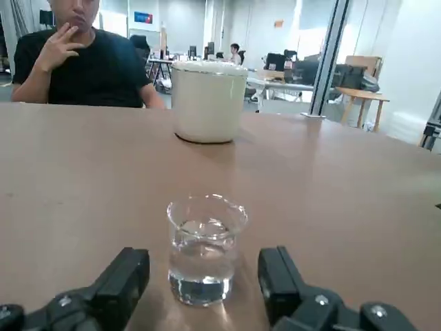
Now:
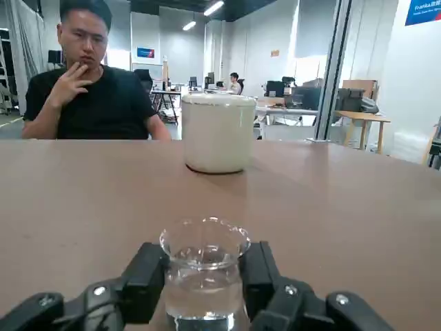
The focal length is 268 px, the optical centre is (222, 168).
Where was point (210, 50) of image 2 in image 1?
[211, 18]
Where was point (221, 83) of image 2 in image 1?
[221, 54]
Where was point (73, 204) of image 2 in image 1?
[59, 167]
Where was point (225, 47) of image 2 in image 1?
[227, 15]
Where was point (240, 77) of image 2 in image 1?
[240, 49]
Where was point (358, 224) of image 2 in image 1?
[339, 197]
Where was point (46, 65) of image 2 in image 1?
[38, 26]
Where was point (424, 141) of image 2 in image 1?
[420, 122]
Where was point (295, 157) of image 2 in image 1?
[287, 131]
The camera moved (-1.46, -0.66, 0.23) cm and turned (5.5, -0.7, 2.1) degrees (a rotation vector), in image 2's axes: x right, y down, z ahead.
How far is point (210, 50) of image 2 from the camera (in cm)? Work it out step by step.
Same point in image 1: (211, 18)
Lens distortion: small
With the camera's turn undone = (211, 18) rotated by (-5.5, 0.7, -2.1) degrees = (210, 51)
Parallax in y = 51 - 50 = 1 px, too small to triangulate
Depth by eye ≈ 651.5 cm
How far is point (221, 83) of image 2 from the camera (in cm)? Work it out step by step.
Same point in image 1: (221, 54)
Lens distortion: small
With the camera's turn undone = (221, 54) rotated by (-5.5, 0.7, -2.1) degrees = (221, 83)
Parallax in x = 221 - 221 = 0 px, too small to triangulate
Depth by eye ≈ 647.0 cm
